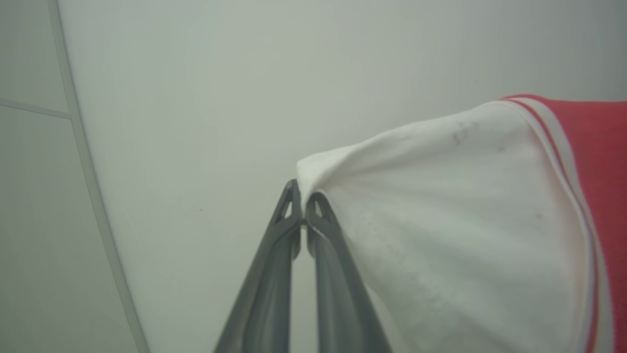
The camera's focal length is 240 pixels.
depth of pixel (148,203) - 0.652 meters.
pixel (190,226) distance from viewpoint - 0.639 meters.
camera-to-pixel (282,59) distance - 0.654 meters.
pixel (145,78) depth from viewpoint - 0.678 meters.
